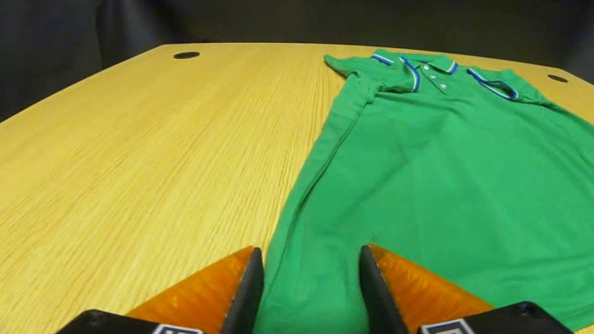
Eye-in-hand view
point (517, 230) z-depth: 0.141 meters
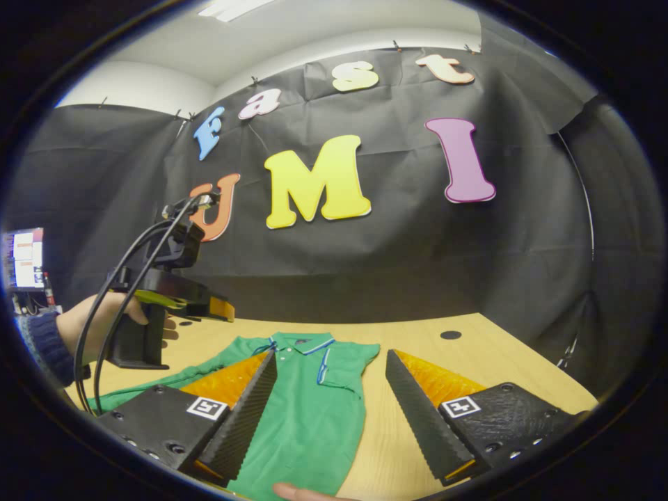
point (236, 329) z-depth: 0.629 meters
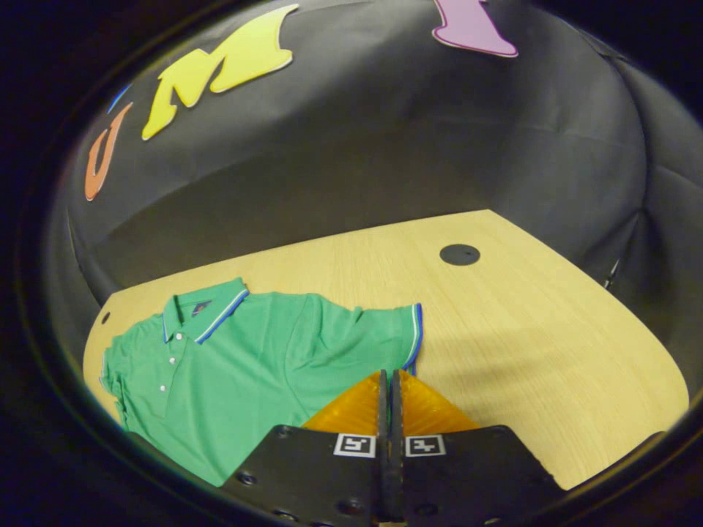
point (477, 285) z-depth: 0.231 meters
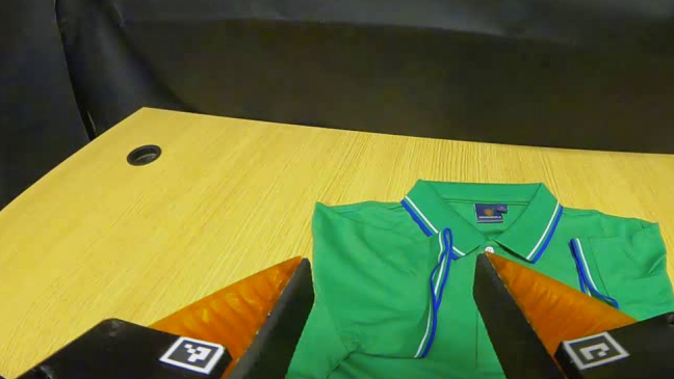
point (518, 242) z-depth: 0.293 meters
